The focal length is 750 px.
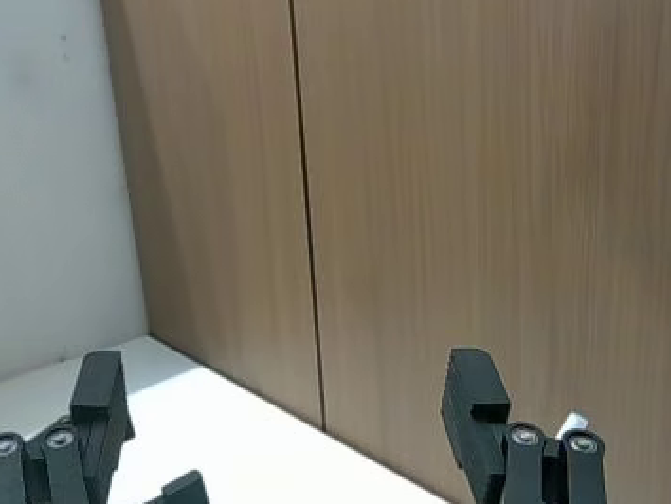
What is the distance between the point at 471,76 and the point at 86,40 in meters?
0.55

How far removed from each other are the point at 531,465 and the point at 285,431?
0.58 m

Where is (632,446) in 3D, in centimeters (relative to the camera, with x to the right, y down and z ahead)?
(16.9, 11.2, 44.5)

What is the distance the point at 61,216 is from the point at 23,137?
10.5 centimetres

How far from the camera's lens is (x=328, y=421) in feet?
2.25

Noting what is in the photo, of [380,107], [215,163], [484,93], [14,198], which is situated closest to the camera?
[484,93]

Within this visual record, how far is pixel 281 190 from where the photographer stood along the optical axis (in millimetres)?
663

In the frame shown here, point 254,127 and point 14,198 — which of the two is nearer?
point 254,127

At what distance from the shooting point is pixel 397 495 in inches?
23.45

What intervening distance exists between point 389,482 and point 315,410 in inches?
4.53

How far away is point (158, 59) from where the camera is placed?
2.578 feet

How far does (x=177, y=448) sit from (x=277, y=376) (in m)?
0.12

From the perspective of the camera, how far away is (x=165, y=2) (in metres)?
0.75

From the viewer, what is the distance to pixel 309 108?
60.6 centimetres

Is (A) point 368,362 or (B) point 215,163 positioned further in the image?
(B) point 215,163

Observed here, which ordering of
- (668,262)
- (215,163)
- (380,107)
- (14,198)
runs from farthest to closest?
(14,198) → (215,163) → (380,107) → (668,262)

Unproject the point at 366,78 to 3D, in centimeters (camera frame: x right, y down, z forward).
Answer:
(2.1, -12.3, 54.7)

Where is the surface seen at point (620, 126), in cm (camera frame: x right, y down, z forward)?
(14.7, -6.5, 41.4)

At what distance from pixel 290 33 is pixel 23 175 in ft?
1.34

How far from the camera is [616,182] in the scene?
42.2 centimetres

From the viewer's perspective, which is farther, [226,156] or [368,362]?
[226,156]

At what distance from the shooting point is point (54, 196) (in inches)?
34.05

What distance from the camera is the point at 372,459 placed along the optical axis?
64.6cm
